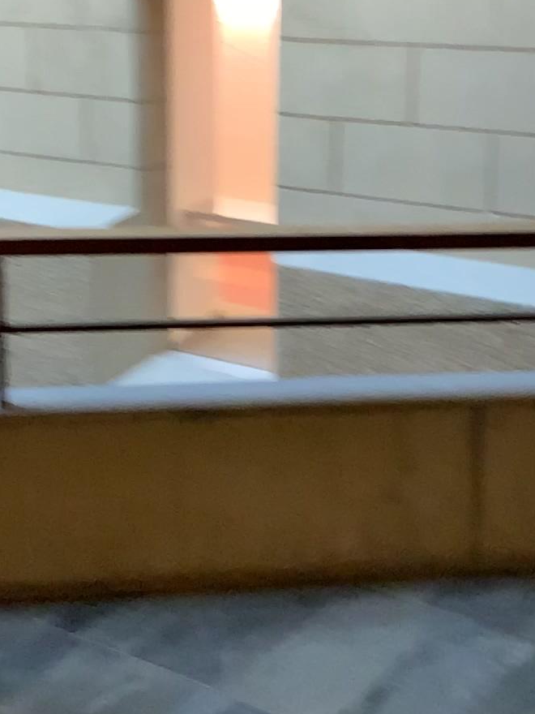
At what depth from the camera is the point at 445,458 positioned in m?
3.44

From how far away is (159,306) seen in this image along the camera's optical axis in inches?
130

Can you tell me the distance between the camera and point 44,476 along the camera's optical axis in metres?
3.32

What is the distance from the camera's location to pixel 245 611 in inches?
130

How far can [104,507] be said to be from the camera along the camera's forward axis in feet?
11.0

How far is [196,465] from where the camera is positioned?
336 cm

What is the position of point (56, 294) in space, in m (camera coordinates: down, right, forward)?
(-0.16, -0.53, 3.27)

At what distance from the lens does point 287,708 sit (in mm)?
2857

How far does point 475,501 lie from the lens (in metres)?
3.48

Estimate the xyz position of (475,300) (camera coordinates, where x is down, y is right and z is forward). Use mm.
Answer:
(-149, 553, 3410)

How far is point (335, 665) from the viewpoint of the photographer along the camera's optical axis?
3.02 m
